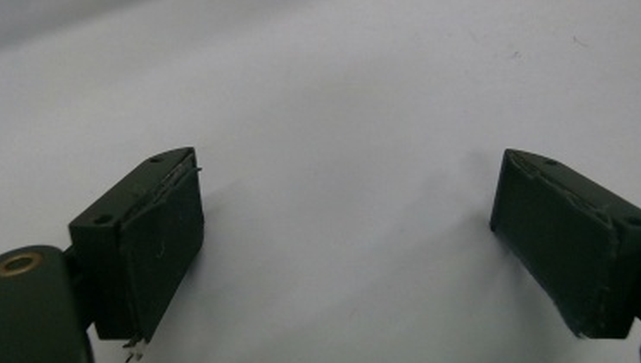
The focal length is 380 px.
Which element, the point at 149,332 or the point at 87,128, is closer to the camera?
the point at 149,332

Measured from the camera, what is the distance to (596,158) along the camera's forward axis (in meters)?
0.115

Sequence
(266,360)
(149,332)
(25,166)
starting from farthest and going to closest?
(25,166) → (266,360) → (149,332)

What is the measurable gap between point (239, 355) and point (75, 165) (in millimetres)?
75

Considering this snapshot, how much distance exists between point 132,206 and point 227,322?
0.140ft

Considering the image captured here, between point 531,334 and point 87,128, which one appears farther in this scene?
point 87,128

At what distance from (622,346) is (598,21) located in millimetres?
121

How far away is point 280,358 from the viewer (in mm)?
90

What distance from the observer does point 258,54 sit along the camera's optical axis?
133 mm

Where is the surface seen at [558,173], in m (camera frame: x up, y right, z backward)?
(0.002, 0.046, -0.071)

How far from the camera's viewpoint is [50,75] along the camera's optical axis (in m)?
0.128

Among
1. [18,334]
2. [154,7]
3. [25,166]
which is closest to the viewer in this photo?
[18,334]

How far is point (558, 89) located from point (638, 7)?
6.1 centimetres

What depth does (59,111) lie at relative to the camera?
0.122m

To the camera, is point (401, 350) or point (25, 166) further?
point (25, 166)

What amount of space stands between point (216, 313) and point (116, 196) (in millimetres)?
42

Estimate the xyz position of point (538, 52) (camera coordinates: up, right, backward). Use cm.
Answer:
(4.7, 8.0, -13.5)

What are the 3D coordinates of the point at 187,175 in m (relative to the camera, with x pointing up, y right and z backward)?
(0.001, -0.030, -0.084)

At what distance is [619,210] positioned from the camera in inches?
2.31

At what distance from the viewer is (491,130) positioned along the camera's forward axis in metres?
0.119

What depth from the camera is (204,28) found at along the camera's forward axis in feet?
0.456

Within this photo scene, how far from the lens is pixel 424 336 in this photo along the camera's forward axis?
0.092m
